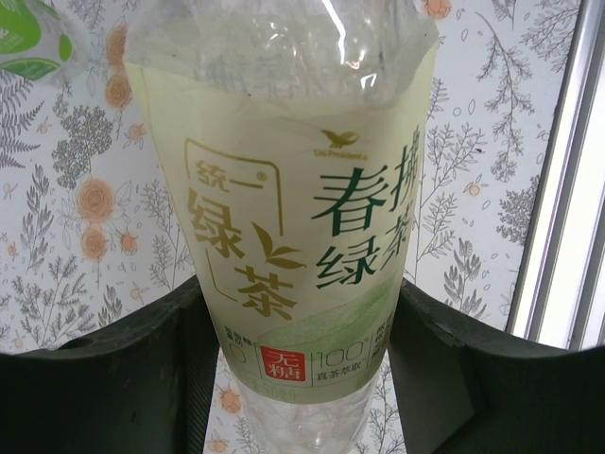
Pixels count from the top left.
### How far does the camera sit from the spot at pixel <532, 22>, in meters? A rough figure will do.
0.28 meters

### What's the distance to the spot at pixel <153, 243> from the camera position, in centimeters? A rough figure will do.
34 centimeters

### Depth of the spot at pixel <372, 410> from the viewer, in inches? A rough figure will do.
12 inches

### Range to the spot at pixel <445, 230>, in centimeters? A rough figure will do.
29 centimeters

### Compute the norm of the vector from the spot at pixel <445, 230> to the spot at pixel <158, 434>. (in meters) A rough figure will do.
0.26 meters

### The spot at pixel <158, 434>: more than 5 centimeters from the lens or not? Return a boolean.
true

